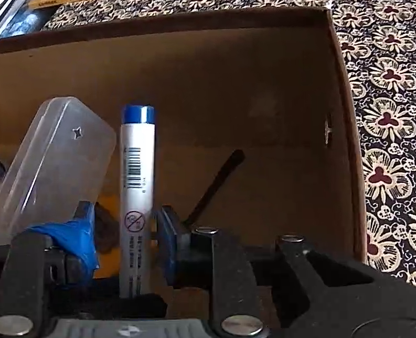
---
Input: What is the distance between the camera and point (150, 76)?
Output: ~8.9 inches
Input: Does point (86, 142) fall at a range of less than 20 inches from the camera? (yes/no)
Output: yes
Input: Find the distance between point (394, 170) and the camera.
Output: ~9.5 inches
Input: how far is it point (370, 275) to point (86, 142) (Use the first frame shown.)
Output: ~7.1 inches
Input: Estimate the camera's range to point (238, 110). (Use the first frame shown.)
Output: ~9.4 inches
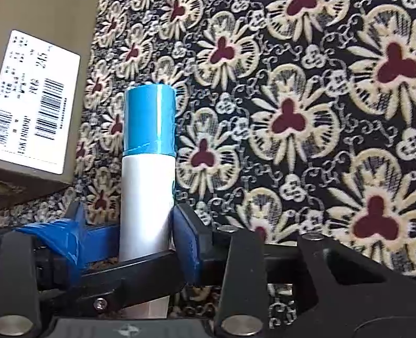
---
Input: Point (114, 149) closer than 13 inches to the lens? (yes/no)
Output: yes
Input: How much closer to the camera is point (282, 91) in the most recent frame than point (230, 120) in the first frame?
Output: 3.6 inches
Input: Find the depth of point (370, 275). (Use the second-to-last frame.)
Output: ~3.0 inches
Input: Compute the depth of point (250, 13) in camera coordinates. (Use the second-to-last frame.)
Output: ~7.3 inches
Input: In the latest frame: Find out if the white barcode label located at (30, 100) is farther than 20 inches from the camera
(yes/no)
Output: no
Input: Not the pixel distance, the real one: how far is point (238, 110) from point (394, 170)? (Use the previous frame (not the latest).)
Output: ~4.5 inches
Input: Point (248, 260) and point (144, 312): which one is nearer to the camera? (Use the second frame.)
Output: point (248, 260)
